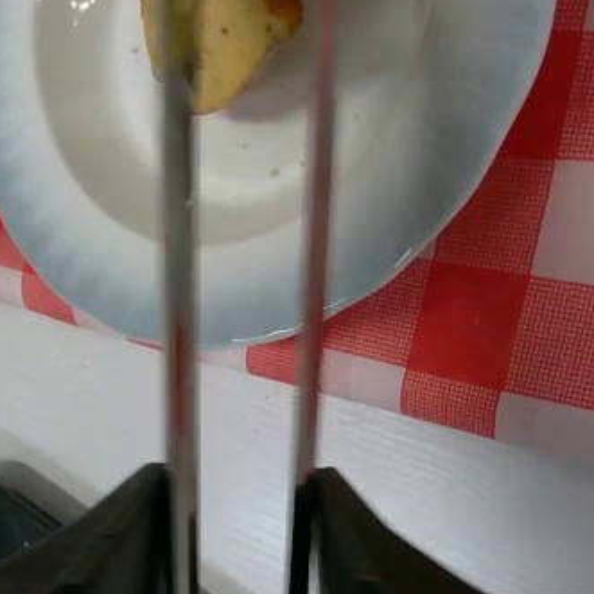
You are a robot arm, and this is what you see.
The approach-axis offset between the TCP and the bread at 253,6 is 0.125 metres.
